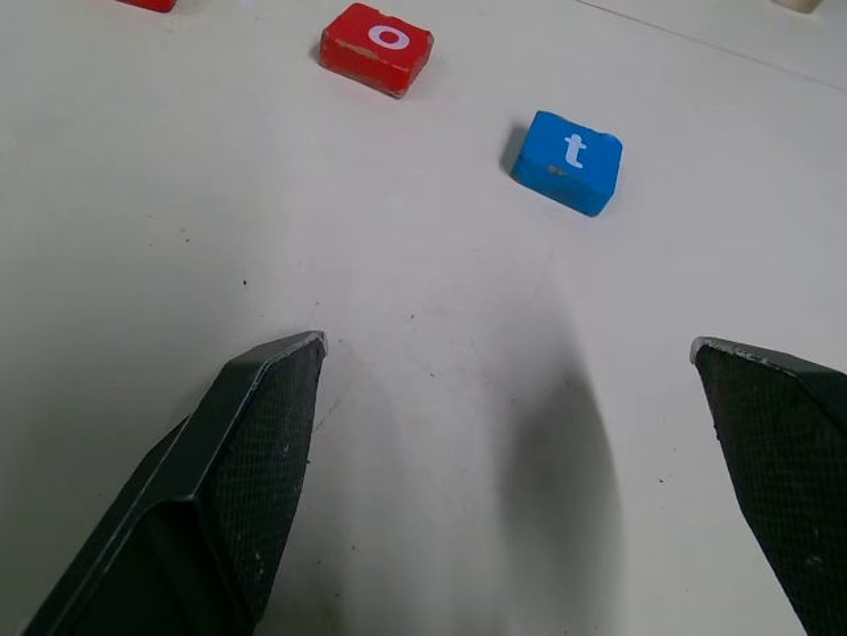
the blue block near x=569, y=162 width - 30 mm.
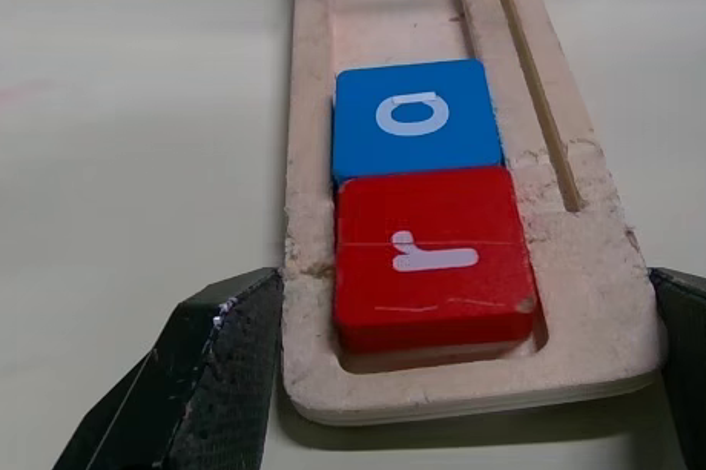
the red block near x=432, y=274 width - 30 mm.
